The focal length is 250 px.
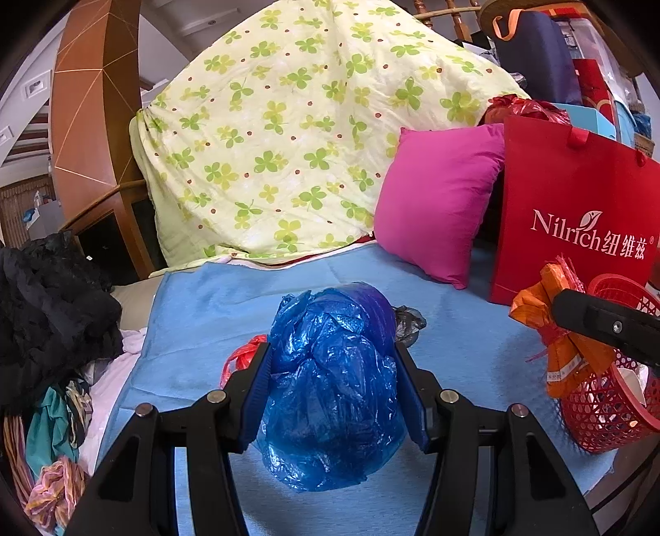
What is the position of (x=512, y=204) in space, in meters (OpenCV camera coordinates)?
(0.276, -0.118, 0.292)

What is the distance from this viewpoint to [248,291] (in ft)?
2.059

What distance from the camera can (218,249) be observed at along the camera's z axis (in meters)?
0.893

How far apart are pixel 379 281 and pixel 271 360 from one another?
477 millimetres

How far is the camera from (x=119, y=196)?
65.1 cm

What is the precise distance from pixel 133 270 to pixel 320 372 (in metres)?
1.052

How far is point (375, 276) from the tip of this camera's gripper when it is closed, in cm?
46.4

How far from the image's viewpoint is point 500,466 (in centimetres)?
4.7

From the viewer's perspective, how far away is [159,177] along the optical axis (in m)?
0.768

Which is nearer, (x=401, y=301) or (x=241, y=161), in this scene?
(x=401, y=301)

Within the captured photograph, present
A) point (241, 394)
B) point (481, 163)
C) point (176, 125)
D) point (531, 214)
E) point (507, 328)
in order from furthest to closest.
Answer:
1. point (176, 125)
2. point (481, 163)
3. point (507, 328)
4. point (531, 214)
5. point (241, 394)

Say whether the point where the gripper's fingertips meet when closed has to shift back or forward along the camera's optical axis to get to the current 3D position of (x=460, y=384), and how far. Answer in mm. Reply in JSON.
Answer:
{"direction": "forward", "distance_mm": 150}

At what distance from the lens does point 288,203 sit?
2.963 feet

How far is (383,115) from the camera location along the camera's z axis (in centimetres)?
66.0

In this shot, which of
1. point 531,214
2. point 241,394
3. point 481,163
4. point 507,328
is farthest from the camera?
point 481,163

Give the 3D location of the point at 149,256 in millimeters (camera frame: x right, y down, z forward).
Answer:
(-731, -107, 842)

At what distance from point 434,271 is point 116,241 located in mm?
1099

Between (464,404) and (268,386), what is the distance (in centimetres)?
7.5

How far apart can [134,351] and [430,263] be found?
0.745m

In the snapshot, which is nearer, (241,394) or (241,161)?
(241,394)

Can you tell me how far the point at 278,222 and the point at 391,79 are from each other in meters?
0.618

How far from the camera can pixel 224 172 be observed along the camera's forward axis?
85.0 cm

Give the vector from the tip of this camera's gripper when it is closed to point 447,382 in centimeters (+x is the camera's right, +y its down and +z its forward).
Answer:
(15.7, 9.7, 15.9)

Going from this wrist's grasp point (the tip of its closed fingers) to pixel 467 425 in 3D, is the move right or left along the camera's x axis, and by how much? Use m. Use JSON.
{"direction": "right", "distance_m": 0.041}

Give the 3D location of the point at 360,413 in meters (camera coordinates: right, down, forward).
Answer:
(0.011, 0.045, 0.079)

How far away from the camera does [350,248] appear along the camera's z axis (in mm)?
820

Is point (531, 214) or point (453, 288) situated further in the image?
point (453, 288)
